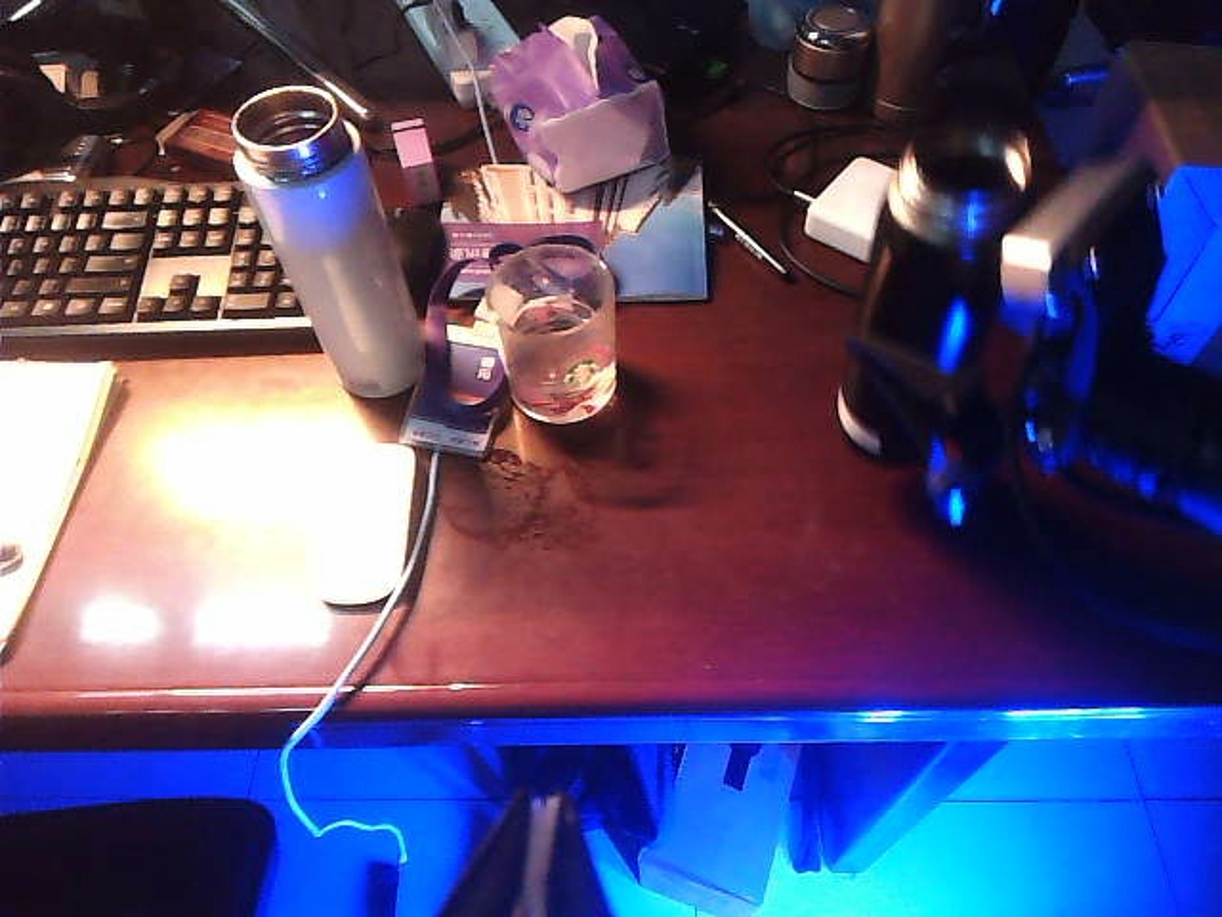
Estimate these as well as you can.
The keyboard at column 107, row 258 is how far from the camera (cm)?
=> It's about 63.8 cm away.
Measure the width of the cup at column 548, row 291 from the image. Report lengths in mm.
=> Probably around 69 mm.
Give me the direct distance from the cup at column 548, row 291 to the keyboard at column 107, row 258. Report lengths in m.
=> Straight line: 0.352 m.
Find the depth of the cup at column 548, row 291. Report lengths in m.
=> 0.530 m, roughly.
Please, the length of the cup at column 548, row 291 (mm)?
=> It measures roughly 115 mm.
